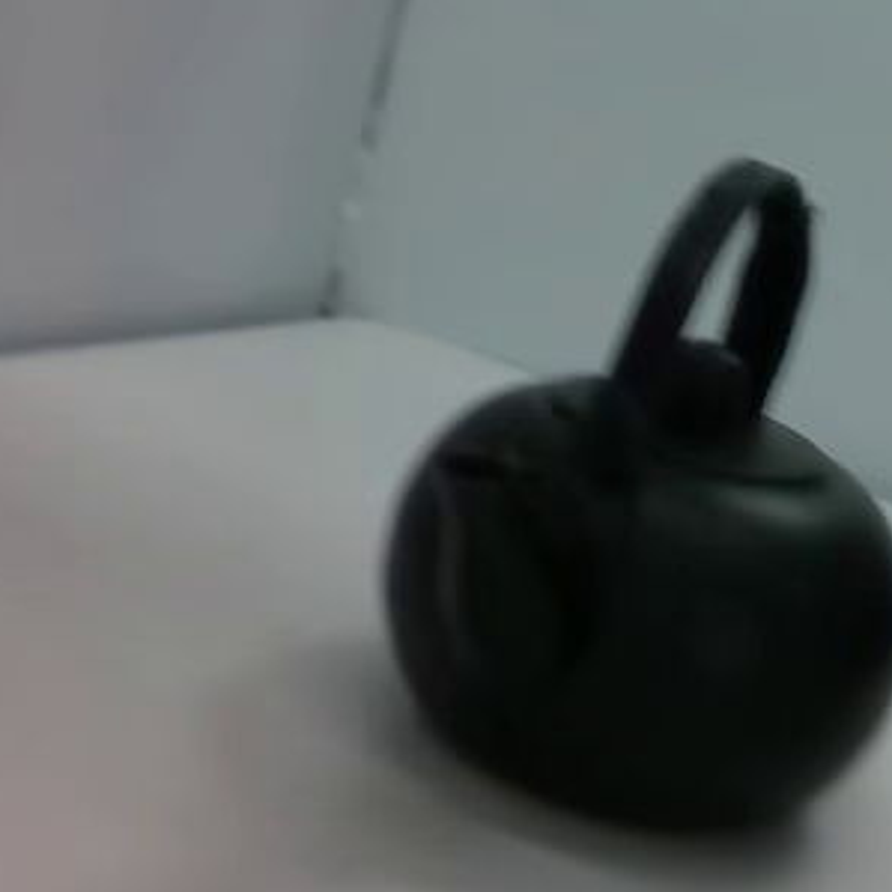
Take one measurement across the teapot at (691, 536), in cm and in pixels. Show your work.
Real span ≈ 11.6 cm
Opposite edges: (543, 382), (876, 728)
Span in the image = √((876 − 543)² + (728 − 382)²) = 480 px
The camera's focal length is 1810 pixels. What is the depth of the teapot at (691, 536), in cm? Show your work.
Distance from the camera = focal length × real span / span in the image = 1810 × 11.6 / 480 = 43.7 cm
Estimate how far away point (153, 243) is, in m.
0.772
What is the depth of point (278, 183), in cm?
85.4
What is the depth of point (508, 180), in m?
0.911
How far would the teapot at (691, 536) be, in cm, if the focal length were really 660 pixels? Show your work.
Distance from the camera = focal length × real span / span in the image = 660 × 11.6 / 480 = 15.9 cm
